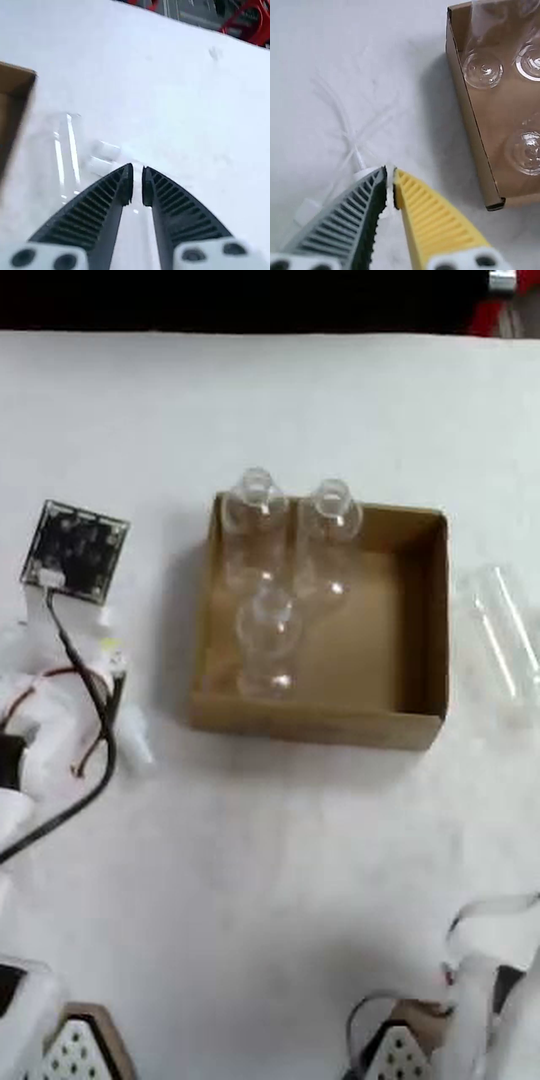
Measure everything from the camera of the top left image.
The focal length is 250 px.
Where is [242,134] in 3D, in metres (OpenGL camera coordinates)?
(0.163, 0.001, -0.375)

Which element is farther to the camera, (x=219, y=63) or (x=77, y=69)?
(x=219, y=63)

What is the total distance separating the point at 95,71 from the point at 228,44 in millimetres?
259

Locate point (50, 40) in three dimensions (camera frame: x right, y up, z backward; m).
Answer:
(-0.111, 0.126, -0.347)

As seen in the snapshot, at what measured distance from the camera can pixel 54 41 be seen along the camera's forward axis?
348mm

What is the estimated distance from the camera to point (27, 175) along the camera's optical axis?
27.0 cm

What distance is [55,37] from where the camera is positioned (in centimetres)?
35.1

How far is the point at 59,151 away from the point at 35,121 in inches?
1.76

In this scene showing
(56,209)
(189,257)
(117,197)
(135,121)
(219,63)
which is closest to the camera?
(189,257)

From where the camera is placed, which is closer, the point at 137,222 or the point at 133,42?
the point at 137,222

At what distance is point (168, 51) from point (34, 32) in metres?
0.195

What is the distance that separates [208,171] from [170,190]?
235mm

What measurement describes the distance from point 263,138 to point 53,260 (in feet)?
1.262

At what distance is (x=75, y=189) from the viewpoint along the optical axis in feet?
0.903

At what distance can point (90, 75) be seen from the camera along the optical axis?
341mm

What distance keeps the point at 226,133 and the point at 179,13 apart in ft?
4.547

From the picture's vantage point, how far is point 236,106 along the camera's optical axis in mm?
395

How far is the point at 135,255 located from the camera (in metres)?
0.269

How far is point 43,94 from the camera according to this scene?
311mm

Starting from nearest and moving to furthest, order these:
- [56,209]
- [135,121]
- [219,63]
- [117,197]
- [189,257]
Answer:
[189,257]
[117,197]
[56,209]
[135,121]
[219,63]

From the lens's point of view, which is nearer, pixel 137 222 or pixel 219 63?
pixel 137 222

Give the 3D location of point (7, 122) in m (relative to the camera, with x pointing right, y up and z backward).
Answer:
(-0.133, 0.013, -0.279)

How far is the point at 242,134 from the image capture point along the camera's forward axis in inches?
14.75
